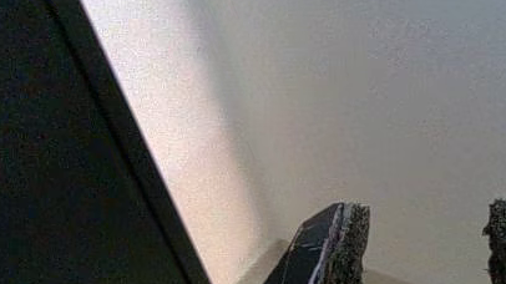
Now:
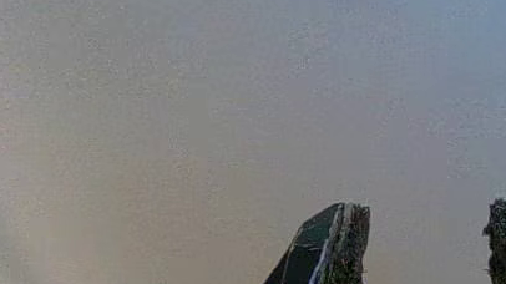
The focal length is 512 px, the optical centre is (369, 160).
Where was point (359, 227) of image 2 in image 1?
on the gripper
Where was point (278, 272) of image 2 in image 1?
on the gripper
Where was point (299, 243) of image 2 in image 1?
on the gripper
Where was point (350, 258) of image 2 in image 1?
on the gripper
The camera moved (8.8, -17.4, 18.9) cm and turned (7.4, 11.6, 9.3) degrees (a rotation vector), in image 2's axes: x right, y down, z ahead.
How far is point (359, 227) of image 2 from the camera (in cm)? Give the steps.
Match in image 1: it moves with the camera, so can't triangulate
Depth by eye ≈ 10.3 cm
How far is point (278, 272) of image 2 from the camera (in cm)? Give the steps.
Match in image 1: it moves with the camera, so can't triangulate
Depth by eye ≈ 8.5 cm
